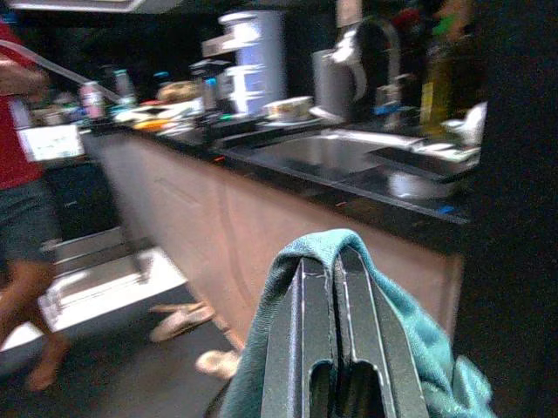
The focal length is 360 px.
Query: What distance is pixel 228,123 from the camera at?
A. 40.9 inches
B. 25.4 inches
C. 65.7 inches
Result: A. 40.9 inches
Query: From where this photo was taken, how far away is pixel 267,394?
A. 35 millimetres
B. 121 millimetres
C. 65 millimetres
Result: C. 65 millimetres
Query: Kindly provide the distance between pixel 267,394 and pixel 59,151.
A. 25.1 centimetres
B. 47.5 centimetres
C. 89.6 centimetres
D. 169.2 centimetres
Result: D. 169.2 centimetres
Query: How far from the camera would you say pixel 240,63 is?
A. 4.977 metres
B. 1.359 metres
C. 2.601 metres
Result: B. 1.359 metres
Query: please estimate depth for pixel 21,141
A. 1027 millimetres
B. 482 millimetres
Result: A. 1027 millimetres
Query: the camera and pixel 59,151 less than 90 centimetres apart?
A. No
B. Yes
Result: A. No
